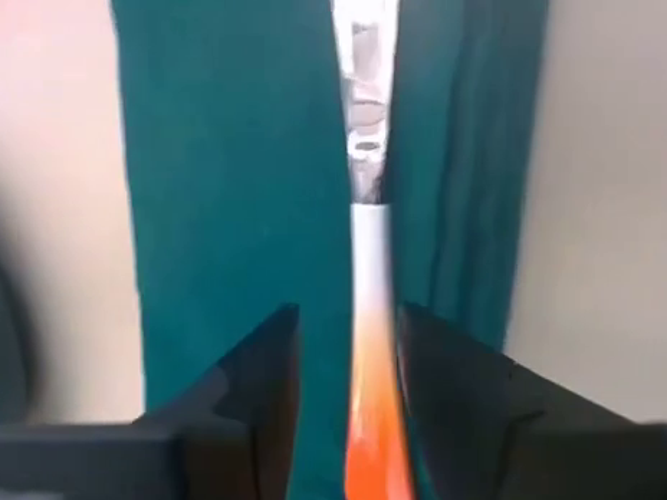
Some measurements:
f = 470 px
What's the range from the camera to the orange-handled utensil near (370, 349)? Use millimetres.
128 millimeters
What's the range from the camera to the point at (249, 193)? Use millimetres.
143 millimeters
What's the range from the camera to the point at (551, 461)? Use millimetres.
52 millimeters
What's the range from the camera to the point at (341, 132)? Use millimetres.
124 millimeters
What's the range from the camera to the point at (134, 88)? Use millimetres.
153 millimeters
What's the range from the camera to the point at (559, 288)? Use millimetres.
113 millimeters
